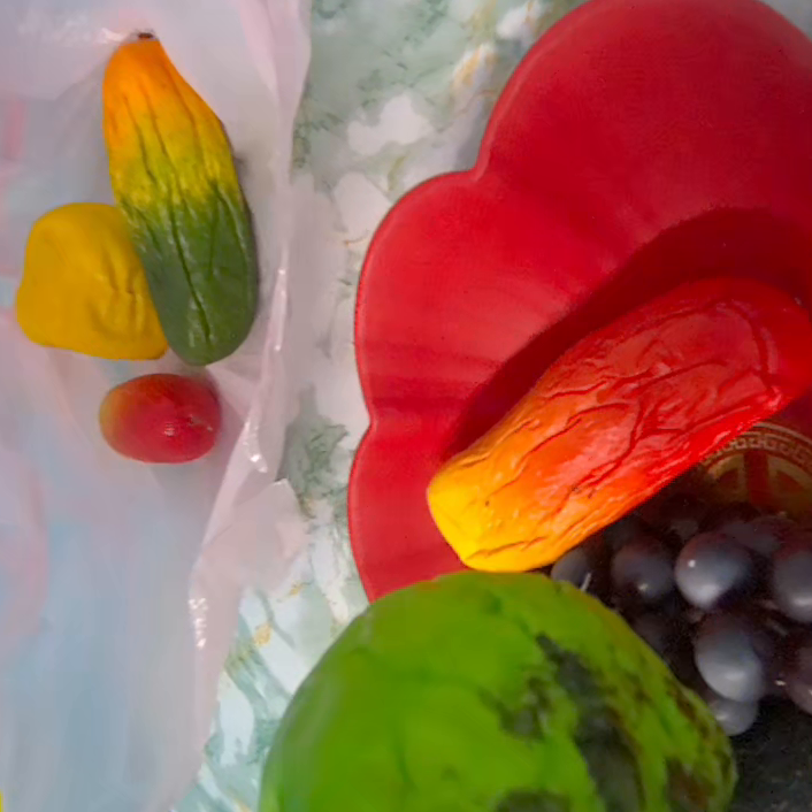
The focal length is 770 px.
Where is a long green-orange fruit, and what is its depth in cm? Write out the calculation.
Pixel: (173, 170)
Endpoints: (124, 215), (239, 181)
Size in pixels = sqrt((239 - 124)^2 + (215 - 181)^2) = 120 px
Physical size ≈ 5.0 cm
Distance = focal length * physical size / size in pixels = 770 * 5.0 / 120 = 32.1 cm
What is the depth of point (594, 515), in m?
0.206
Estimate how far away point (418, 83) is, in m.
0.264
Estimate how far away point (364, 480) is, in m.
0.257
